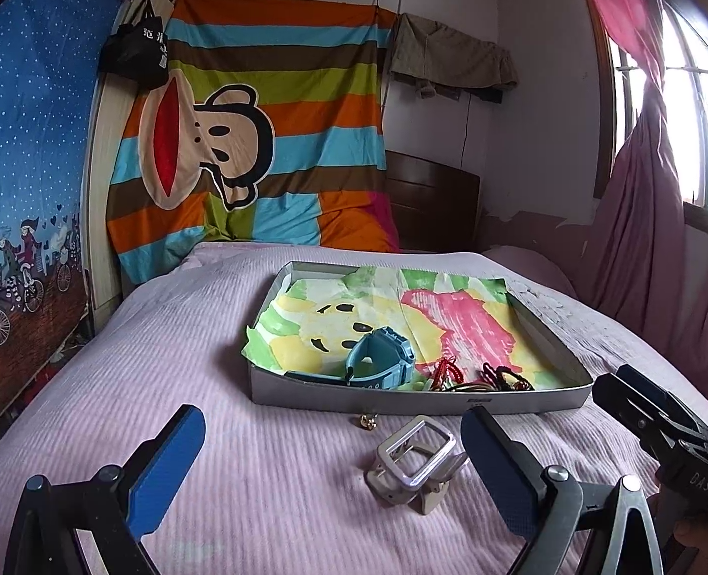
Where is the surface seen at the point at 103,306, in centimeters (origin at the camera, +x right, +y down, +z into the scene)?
(-106.0, 4.8, 99.5)

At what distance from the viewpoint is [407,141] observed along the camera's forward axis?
5.232 ft

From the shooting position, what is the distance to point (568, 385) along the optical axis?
10.63 inches

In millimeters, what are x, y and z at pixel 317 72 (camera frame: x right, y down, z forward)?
(-165, -1136, 1320)

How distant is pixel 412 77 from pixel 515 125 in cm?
63.5

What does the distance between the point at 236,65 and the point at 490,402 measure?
5.531 ft

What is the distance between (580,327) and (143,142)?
152.6 centimetres

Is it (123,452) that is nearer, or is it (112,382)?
(123,452)

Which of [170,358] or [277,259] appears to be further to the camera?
[277,259]

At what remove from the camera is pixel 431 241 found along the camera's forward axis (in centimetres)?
172.3

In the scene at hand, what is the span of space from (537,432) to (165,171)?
1.359 metres

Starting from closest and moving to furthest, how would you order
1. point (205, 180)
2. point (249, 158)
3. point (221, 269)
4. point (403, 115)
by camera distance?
point (221, 269), point (205, 180), point (249, 158), point (403, 115)

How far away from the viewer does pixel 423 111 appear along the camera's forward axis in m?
1.559

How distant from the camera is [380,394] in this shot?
20.9 centimetres

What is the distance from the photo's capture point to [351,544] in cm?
11.9

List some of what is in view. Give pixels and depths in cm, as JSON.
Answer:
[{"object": "pink bed", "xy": [188, 373], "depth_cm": 19.2}]

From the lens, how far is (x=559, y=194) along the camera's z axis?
1.143 m

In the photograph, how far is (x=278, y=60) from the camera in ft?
4.057
